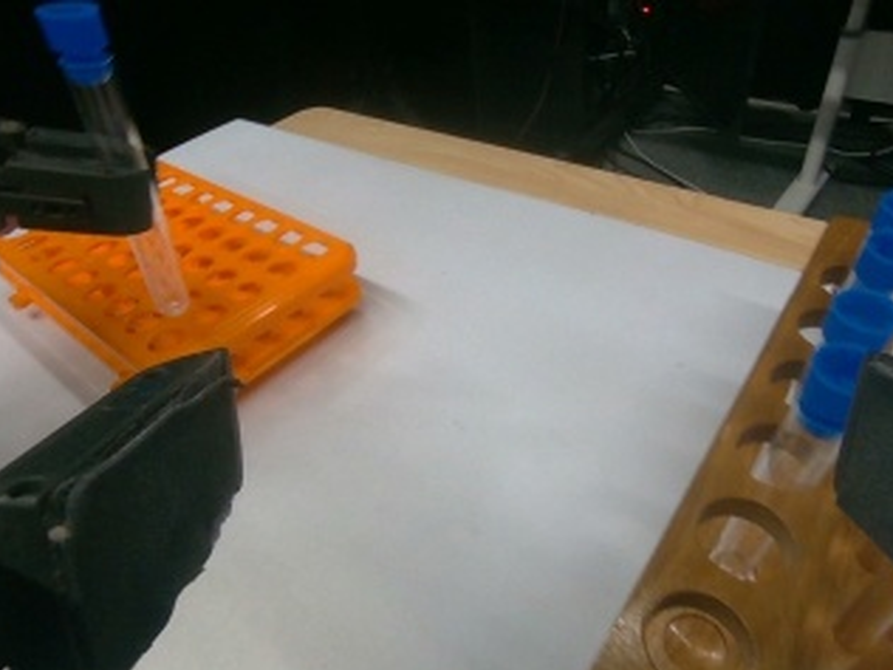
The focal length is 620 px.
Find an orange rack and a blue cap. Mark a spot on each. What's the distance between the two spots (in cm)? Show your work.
Orange rack: pixel (269, 267), depth: about 32.8 cm
Blue cap: pixel (86, 46), depth: about 18.0 cm
Difference across the image: about 4.9 cm
Depth difference = 32.8 - 18.0 = 14.8 cm
Distance = sqrt(difference across the image^2 + depth difference^2) = sqrt(4.9^2 + 14.8^2) = 15.6 cm
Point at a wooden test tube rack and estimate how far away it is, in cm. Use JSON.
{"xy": [705, 626], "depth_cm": 13.6}
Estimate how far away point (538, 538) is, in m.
0.25
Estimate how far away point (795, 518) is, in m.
0.15
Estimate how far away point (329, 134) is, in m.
0.62
